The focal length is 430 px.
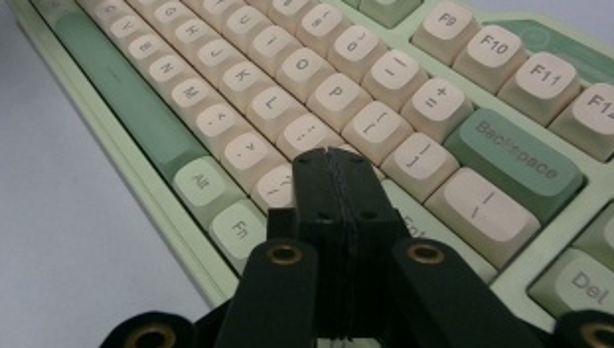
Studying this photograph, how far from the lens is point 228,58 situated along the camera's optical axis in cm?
17.0

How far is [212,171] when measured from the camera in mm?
147

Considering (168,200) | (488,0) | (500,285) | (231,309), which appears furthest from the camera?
(488,0)

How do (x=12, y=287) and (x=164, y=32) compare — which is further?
(x=164, y=32)

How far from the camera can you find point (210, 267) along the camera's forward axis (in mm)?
135

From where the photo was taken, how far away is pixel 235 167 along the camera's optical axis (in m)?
0.146

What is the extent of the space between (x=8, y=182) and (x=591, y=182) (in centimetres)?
22.9

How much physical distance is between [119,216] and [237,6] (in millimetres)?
103

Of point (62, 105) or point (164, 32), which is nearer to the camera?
point (164, 32)

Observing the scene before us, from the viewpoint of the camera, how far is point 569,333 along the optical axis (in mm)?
57

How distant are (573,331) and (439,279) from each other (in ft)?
0.056

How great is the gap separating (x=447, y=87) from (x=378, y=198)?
0.074 meters

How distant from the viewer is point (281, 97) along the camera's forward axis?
156mm

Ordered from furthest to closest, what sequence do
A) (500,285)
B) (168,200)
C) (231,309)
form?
(168,200)
(500,285)
(231,309)

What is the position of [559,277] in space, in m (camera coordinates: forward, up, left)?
(0.112, -0.026, -0.064)

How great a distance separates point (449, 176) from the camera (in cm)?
13.4

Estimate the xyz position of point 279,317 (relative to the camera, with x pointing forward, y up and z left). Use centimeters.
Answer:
(5.7, -1.9, 0.4)

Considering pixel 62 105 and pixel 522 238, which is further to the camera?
pixel 62 105

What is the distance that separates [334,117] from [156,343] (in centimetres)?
10.6

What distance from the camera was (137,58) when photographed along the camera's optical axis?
0.178m

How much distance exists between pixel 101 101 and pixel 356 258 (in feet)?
0.477

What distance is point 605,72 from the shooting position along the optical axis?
14.2 cm

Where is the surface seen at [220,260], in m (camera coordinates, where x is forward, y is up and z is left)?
(0.136, -0.027, 0.028)
